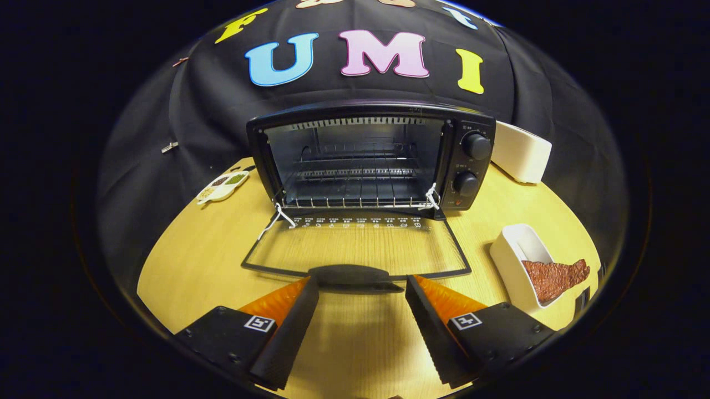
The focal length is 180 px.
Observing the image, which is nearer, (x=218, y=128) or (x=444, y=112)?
(x=444, y=112)

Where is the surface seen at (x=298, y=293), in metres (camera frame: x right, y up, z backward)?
(-0.045, -0.072, -0.113)

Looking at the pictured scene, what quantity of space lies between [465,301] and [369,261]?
152 mm

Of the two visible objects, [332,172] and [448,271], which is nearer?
[448,271]

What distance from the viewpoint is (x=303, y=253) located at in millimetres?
248

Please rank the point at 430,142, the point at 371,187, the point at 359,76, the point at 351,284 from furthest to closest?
1. the point at 359,76
2. the point at 371,187
3. the point at 430,142
4. the point at 351,284

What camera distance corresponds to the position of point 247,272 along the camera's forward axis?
21.8 centimetres

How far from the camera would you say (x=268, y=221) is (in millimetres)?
310

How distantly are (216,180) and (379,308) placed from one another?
1.979ft

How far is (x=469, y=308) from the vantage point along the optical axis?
0.08 m

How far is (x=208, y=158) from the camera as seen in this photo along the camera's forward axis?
0.57m

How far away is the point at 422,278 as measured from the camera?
13.5 cm

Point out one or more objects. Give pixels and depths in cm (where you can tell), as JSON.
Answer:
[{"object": "door handle", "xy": [349, 274], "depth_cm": 16.3}, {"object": "white tray", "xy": [513, 249]}, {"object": "food", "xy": [554, 276]}]

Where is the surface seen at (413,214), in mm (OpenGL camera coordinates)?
(78, -13, -257)

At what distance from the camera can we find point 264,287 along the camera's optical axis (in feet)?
0.65

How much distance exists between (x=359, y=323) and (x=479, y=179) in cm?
27.2

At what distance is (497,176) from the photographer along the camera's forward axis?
39.5cm

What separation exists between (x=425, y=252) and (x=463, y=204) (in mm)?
115
